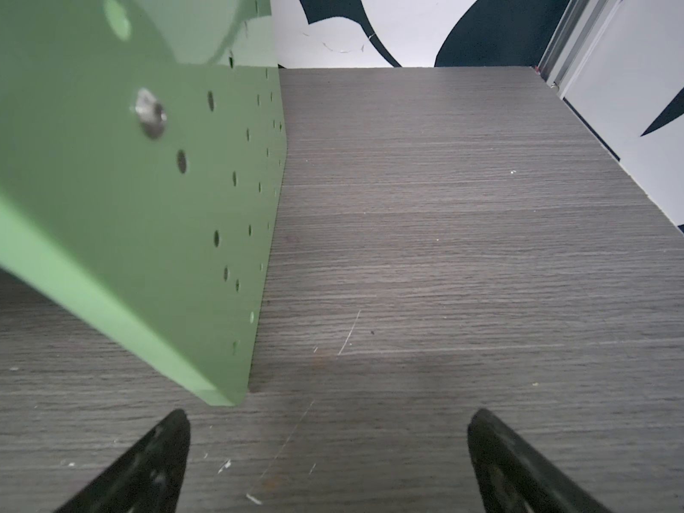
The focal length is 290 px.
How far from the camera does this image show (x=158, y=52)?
0.212 feet

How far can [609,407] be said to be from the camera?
0.145 metres

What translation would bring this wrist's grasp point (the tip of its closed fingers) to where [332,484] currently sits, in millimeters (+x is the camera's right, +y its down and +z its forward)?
(0, 41, 29)

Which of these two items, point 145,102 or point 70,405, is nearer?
point 145,102

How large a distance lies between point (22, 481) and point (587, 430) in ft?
0.839

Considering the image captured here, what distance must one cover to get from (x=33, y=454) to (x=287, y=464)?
11.6 cm

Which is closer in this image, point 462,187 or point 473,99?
point 462,187

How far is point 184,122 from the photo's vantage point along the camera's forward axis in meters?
0.076

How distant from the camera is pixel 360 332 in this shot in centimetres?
16.2

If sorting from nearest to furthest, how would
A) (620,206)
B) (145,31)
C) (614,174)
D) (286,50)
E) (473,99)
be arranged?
1. (145,31)
2. (620,206)
3. (614,174)
4. (473,99)
5. (286,50)

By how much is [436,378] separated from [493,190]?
0.158 meters

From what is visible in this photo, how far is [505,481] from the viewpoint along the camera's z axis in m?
0.079

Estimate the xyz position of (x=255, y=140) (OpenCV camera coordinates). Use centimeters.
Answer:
(-4.6, -5.6, 14.9)

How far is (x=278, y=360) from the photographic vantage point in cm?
15.2

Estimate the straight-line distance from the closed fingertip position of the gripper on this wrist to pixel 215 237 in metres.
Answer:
0.070

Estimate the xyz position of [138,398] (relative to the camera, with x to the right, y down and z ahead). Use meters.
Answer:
(-0.101, 0.066, 0.139)

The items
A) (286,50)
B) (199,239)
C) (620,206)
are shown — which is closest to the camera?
(199,239)

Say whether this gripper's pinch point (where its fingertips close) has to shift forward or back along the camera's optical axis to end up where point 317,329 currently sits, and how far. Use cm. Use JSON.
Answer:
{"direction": "forward", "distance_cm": 6.8}

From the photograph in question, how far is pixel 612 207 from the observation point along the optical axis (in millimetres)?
229

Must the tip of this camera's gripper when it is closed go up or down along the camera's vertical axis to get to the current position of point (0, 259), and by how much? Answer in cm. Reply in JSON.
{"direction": "up", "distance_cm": 5.1}

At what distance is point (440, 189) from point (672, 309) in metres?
0.153

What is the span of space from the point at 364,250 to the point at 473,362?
89mm

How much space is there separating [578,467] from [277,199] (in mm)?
216

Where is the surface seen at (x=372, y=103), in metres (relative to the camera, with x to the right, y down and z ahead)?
(0.032, -0.155, 0.313)

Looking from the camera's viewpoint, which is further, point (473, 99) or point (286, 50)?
point (286, 50)

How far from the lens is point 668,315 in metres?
0.176

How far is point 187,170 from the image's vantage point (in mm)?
78
